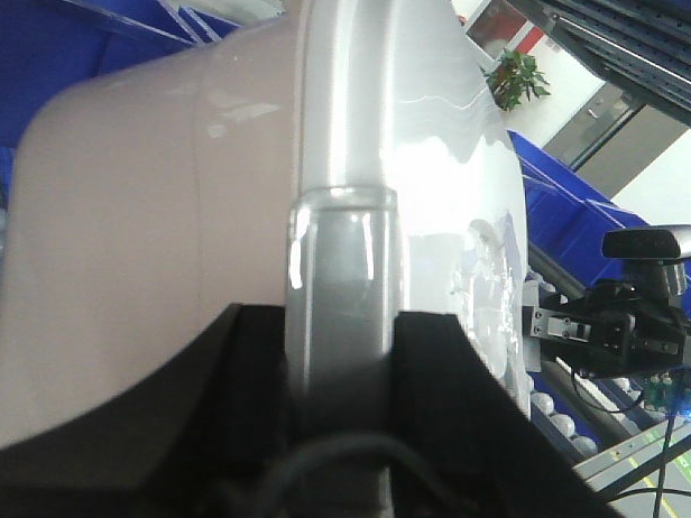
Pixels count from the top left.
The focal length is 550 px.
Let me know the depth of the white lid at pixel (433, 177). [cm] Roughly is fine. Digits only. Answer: 15
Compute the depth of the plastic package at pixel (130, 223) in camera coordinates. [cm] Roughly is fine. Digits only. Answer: 16
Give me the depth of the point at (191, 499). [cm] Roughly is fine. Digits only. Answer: 7
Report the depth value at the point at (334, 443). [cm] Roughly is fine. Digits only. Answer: 10
